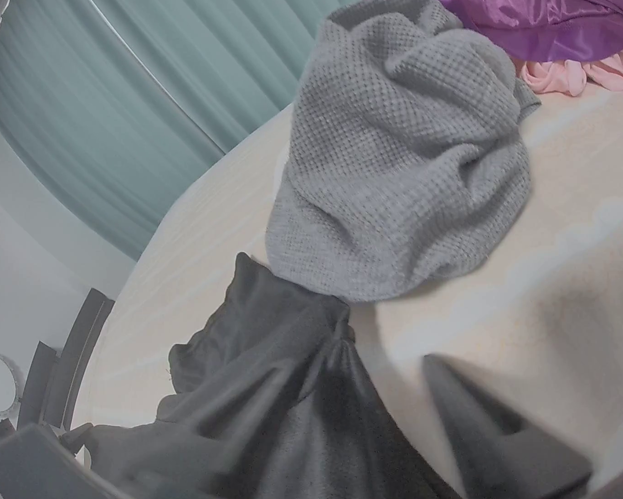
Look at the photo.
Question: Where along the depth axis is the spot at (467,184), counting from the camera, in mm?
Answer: 75 millimetres.

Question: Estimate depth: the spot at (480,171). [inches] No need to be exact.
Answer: 3 inches.

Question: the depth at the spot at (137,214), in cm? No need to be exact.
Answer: 188 centimetres.

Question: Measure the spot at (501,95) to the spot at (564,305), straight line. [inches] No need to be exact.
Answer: 4 inches.

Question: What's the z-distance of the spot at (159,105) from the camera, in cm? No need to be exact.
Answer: 120 centimetres.

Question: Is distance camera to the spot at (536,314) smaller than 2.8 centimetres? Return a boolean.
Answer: False

